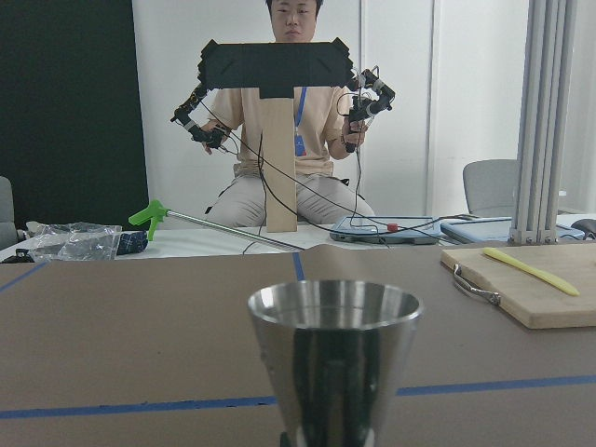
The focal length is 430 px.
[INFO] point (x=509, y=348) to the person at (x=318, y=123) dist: 1.48 m
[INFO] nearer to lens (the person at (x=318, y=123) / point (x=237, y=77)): Point (x=237, y=77)
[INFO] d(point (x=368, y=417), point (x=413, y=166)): 2.60 m
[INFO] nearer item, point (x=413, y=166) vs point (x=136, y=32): Point (x=136, y=32)
